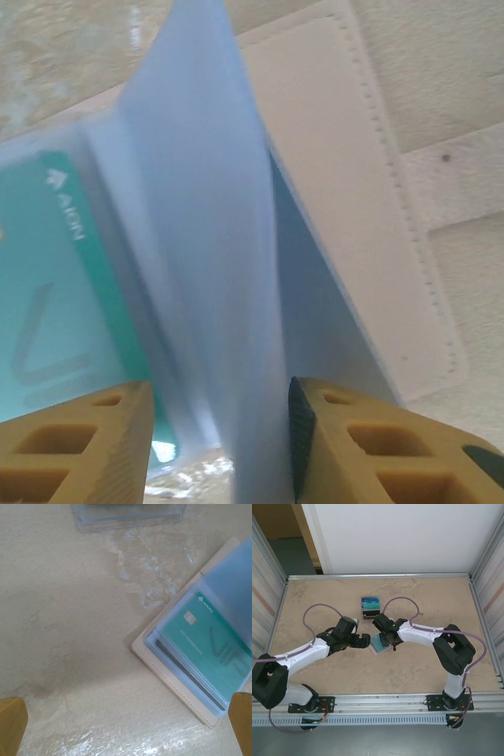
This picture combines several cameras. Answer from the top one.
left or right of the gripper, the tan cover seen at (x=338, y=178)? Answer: Going by the photo, right.
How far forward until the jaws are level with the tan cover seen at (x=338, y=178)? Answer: 41 mm in the pointing direction.
